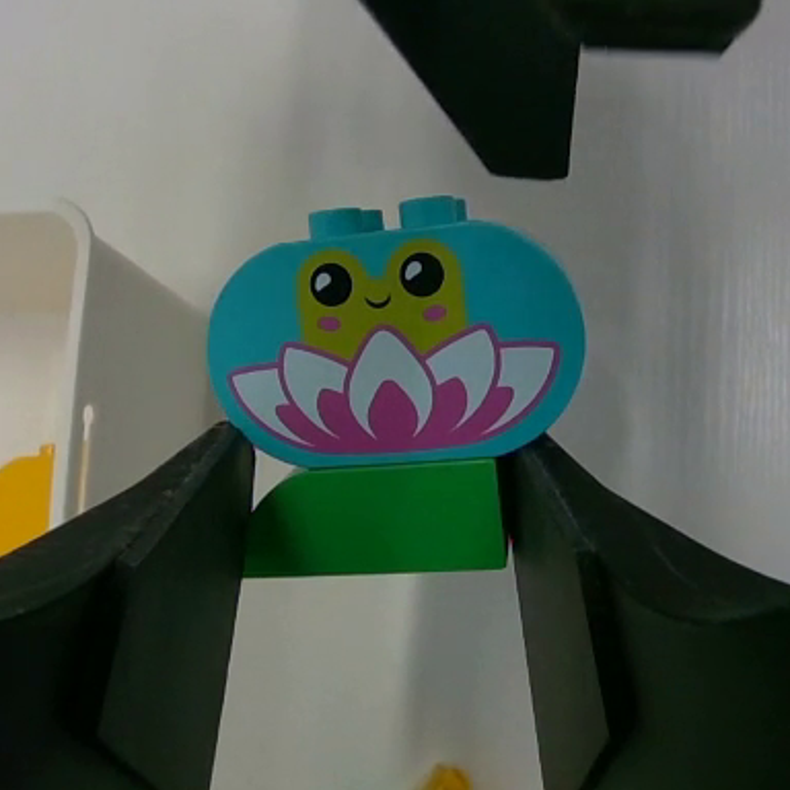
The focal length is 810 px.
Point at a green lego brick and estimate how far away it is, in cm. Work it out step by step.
Location: (381, 517)
Opposite edges: (251, 526), (498, 513)
Size in the image = √((498 − 251)² + (526 − 513)²) = 247 px
Actual size ≈ 4.2 cm
Depth = focal length × actual size ÷ size in the image = 810 × 4.2 ÷ 247 = 13.8 cm
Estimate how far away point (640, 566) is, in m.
0.081
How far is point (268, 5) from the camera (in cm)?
32.5
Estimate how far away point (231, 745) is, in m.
0.280
